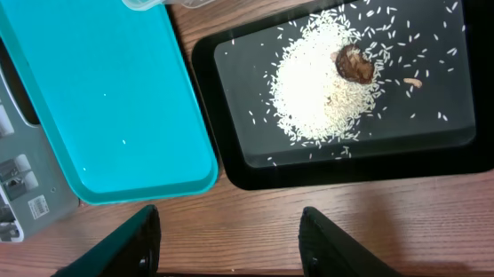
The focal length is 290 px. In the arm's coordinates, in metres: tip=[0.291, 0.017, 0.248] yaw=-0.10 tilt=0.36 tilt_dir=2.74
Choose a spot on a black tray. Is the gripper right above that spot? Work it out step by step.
Black tray: at (480, 135)
Where the gripper would land: (306, 79)
Error right in the image ~ 0.168 m
Error up in the image ~ -0.041 m
Image right, in the arm's axes = (cos(yaw), sin(yaw)) = (cos(-0.10), sin(-0.10)) = (0.995, -0.100)
Image up, in the arm's axes = (-sin(yaw), cos(yaw)) = (0.100, 0.995)
Move = error right * image right + error up * image up = 0.168 * (0.995, -0.100) + (-0.041) * (0.100, 0.995) = (0.163, -0.058) m
Target = tip + move = (0.291, 0.017) + (0.163, -0.058) = (0.454, -0.041) m
Distance to move = sqrt(0.163**2 + (-0.058)**2) = 0.173 m
Lined up (within 0.02 m)? 0.173 >= 0.02, so no
